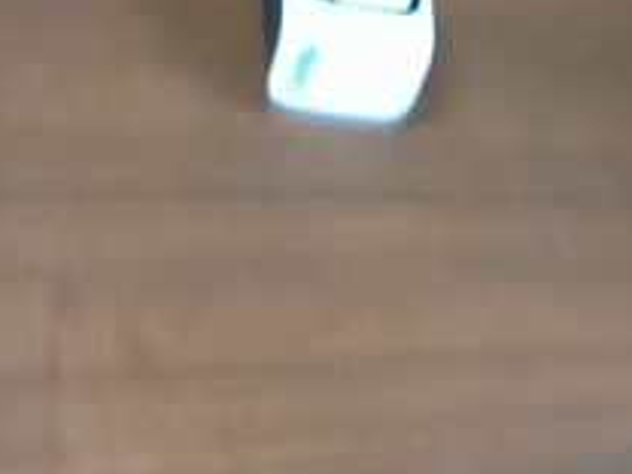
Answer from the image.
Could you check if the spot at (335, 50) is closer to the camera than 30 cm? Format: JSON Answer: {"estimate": false}
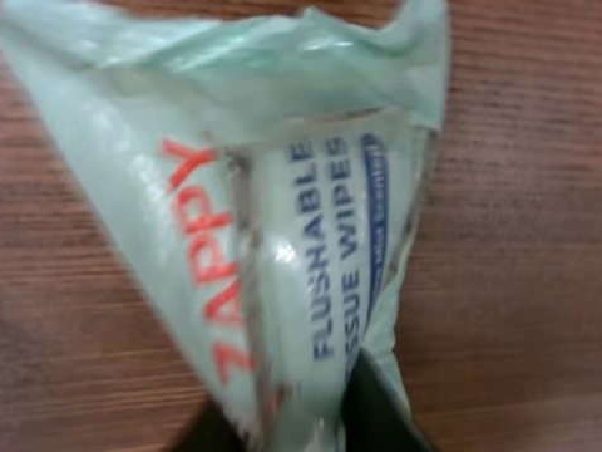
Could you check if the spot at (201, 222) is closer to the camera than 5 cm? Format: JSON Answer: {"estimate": false}
